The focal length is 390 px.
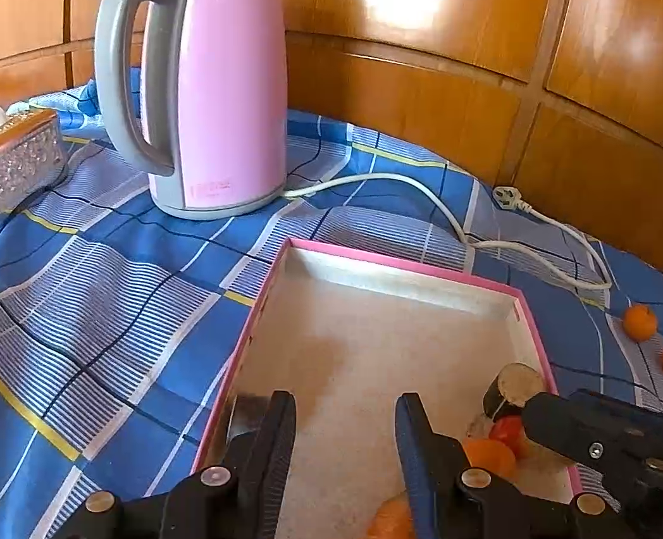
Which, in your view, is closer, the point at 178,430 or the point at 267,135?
the point at 178,430

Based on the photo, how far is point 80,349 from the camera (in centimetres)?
20.9

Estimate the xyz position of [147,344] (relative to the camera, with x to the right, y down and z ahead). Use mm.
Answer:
(-117, 46, 224)

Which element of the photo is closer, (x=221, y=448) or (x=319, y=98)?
(x=221, y=448)

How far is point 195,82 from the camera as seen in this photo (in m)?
0.268

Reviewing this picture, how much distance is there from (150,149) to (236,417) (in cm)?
22.0

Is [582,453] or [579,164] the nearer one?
[582,453]

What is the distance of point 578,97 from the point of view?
37.3cm

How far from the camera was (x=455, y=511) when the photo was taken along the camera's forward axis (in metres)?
0.066

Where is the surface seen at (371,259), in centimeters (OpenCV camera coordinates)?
(2.8, -0.7, 28.0)

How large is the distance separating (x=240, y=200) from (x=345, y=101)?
0.225 m

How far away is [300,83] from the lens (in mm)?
474

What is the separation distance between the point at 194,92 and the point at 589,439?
32.3cm

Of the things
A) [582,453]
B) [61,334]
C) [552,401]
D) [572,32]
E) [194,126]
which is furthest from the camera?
[572,32]

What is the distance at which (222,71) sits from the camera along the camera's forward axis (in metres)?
0.273

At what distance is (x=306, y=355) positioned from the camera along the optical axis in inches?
9.17

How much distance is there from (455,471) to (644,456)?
0.052 metres

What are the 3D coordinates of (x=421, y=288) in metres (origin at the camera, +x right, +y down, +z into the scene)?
(0.067, 0.013, 0.283)

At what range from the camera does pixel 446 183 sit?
448mm

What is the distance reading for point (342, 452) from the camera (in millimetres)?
185

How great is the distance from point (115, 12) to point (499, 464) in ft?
1.158

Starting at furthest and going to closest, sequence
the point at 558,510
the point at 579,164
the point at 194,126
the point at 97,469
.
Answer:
the point at 579,164 > the point at 194,126 > the point at 97,469 > the point at 558,510

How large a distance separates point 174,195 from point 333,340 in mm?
198
